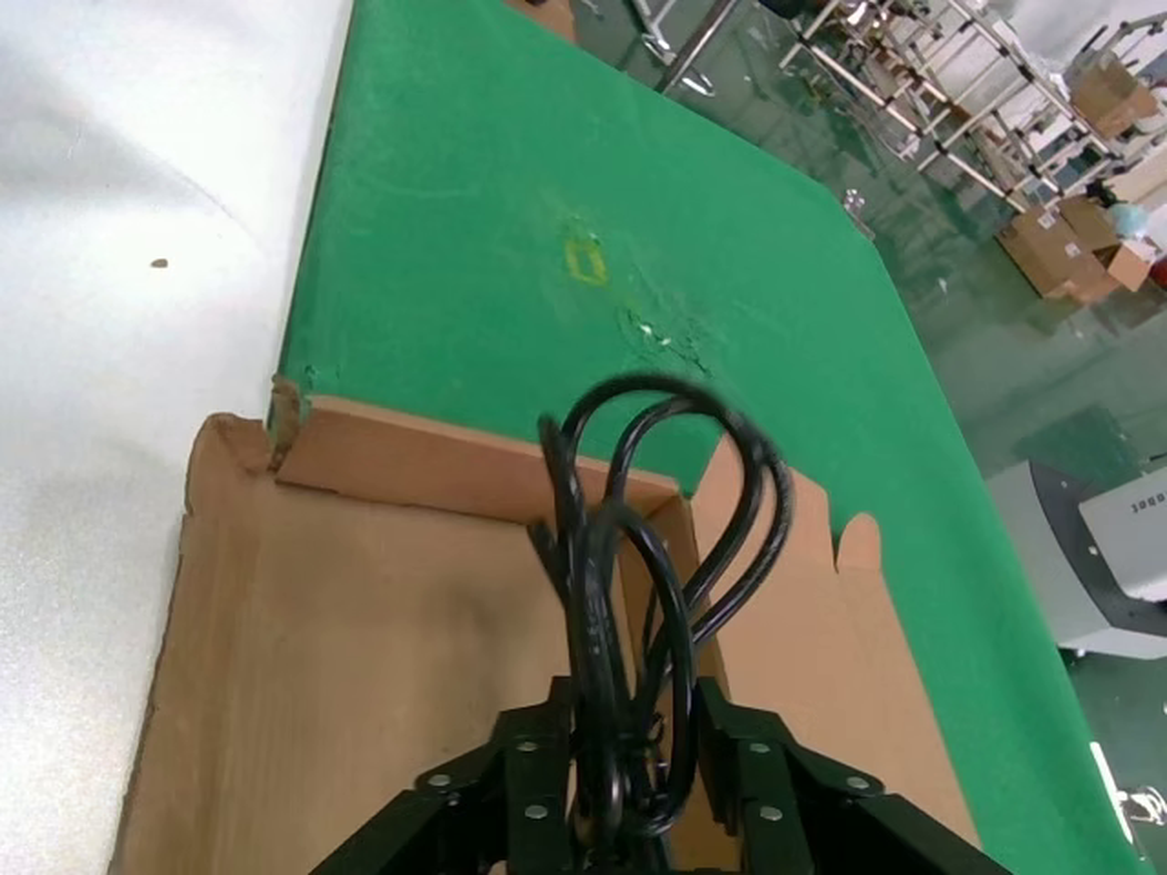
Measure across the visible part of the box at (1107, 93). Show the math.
Physical size ~ 40.0 cm
Opposite edges: (1086, 69), (1133, 122)
Apparent size = sqrt((1133 - 1086)**2 + (122 - 69)**2) = 71 px
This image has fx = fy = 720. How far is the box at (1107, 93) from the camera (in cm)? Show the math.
Distance from the camera = focal length * physical size / apparent size = 720 * 40.0 / 71 = 405.6 cm
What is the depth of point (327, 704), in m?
0.254
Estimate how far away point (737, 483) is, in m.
0.371
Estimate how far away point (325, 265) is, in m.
0.360
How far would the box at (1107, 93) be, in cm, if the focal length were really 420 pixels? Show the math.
Distance from the camera = focal length * physical size / apparent size = 420 * 40.0 / 71 = 236.6 cm
